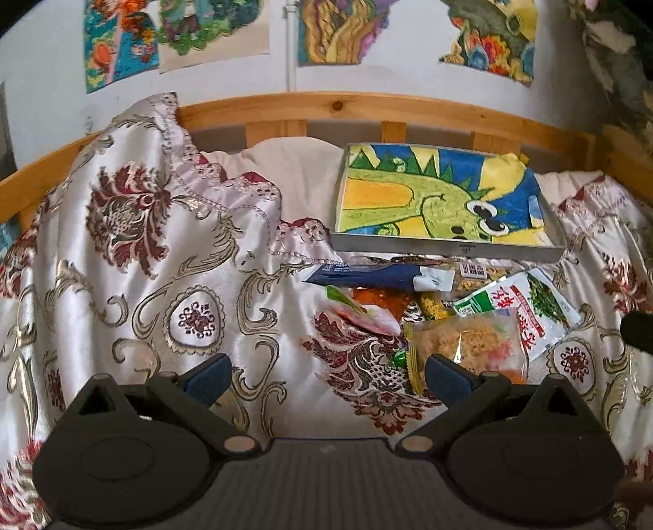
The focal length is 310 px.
Find the distance between the surface at (250, 470) and the camera. In m, please.
Answer:
0.050 meters
Find the distance between the patterned bedspread at (135, 285) and the camera. In m, please.
Answer:
0.272 meters
Find the distance between the surface at (292, 241) and the camera. In m, please.
Answer:
0.420 meters
Find the distance between the blue packet at (363, 275) and the camera. In m, please.
Answer:
0.332 meters
Find the distance between the surface at (212, 179) and the camera. In m, please.
Answer:
0.420 meters
Find the distance between the surface at (484, 389) and the camera. In m, please.
Answer:
0.083 meters
How far would I have to move to get from the surface at (484, 389) to the blue packet at (363, 275) in a straight line, in m?
Answer:
0.252 meters
